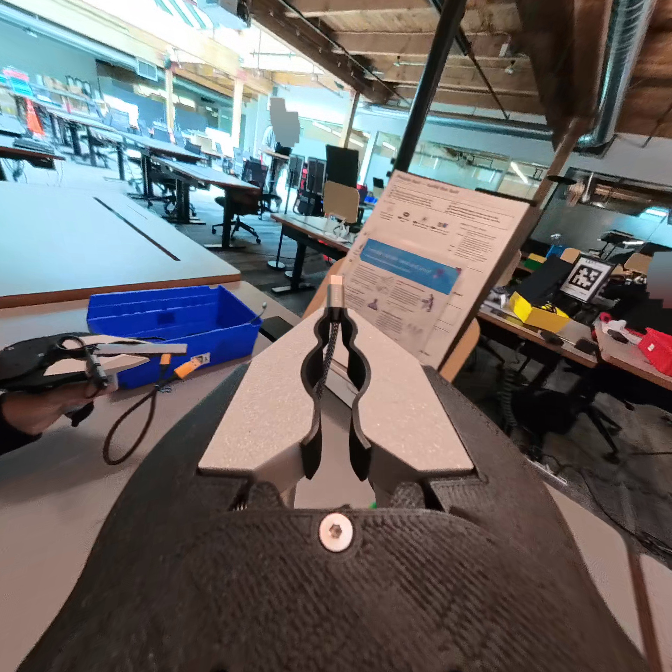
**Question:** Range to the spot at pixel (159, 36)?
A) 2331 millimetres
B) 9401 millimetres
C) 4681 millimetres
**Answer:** C)

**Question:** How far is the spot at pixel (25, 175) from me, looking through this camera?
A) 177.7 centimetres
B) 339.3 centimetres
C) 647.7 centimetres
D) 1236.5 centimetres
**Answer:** B)

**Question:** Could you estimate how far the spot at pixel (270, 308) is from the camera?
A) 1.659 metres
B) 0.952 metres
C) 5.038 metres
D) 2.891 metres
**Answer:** B)

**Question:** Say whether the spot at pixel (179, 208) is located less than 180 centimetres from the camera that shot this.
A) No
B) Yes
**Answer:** A)

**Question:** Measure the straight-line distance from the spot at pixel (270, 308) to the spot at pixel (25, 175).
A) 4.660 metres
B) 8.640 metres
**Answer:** A)

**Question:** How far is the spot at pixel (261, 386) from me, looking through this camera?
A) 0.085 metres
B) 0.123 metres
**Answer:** A)

